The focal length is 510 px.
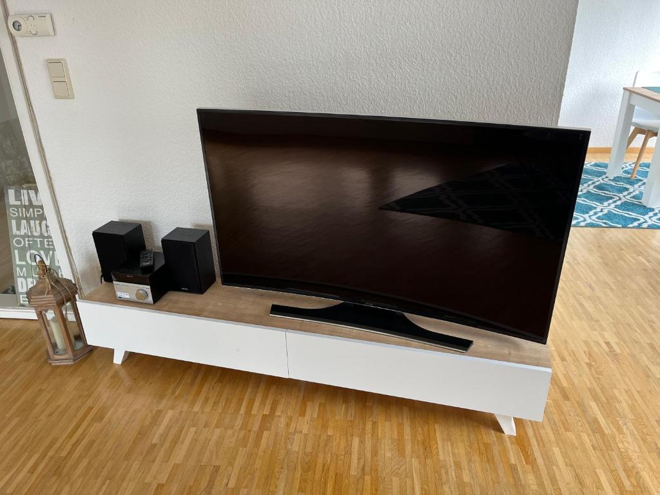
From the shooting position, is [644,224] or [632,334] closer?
[632,334]

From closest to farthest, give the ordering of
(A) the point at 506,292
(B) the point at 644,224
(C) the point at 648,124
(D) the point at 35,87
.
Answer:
(A) the point at 506,292, (D) the point at 35,87, (B) the point at 644,224, (C) the point at 648,124

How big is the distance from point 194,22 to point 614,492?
2.26 metres

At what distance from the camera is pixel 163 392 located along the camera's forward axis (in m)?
2.23

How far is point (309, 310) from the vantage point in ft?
6.85

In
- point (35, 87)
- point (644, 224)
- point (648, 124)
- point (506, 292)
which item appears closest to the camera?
point (506, 292)

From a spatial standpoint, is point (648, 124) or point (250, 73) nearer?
point (250, 73)

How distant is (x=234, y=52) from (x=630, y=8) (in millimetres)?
4437

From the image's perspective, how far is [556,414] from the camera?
6.75 ft

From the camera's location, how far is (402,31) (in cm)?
185

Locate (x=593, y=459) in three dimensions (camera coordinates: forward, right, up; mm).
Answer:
(1848, 945, -762)

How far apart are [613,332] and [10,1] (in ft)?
10.0

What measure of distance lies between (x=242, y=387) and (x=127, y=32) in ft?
5.05

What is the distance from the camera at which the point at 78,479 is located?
5.96ft

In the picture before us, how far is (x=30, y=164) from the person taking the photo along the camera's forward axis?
246 cm

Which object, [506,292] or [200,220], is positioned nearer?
[506,292]

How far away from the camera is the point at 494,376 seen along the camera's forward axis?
1.83 meters

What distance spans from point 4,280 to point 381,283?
6.74ft

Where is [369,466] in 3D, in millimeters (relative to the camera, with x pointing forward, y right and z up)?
(1845, 142, -786)

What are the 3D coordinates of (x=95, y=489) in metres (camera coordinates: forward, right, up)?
(1.78, -0.81, -0.83)

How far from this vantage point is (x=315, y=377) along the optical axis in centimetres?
206

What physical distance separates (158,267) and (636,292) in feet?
8.37

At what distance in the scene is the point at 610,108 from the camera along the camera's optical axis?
5.15 meters
